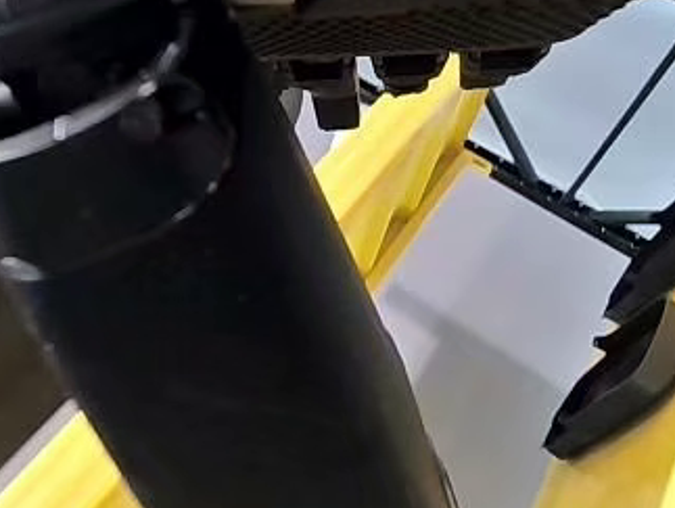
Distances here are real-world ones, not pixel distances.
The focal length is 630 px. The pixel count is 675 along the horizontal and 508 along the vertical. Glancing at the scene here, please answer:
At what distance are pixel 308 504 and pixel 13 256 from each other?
0.142ft

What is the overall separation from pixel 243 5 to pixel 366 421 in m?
0.05

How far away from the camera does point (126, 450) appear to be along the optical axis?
7.0 cm

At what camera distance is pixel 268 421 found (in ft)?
0.23

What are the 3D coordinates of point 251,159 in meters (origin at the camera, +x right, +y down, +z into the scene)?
(-0.008, -0.009, 0.060)

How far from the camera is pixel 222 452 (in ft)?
0.23

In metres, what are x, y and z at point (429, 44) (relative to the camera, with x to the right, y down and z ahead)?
(0.011, -0.024, 0.071)

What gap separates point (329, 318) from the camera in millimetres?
69

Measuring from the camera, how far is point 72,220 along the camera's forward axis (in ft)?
0.19

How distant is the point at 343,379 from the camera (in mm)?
71

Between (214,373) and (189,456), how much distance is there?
0.01 meters

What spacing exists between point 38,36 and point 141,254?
2.1cm

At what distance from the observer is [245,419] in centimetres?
6.9

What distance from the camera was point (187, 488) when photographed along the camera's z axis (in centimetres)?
7.2

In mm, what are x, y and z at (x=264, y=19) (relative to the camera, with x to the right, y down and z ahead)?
(-7, -24, 62)

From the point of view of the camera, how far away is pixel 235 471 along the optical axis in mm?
72
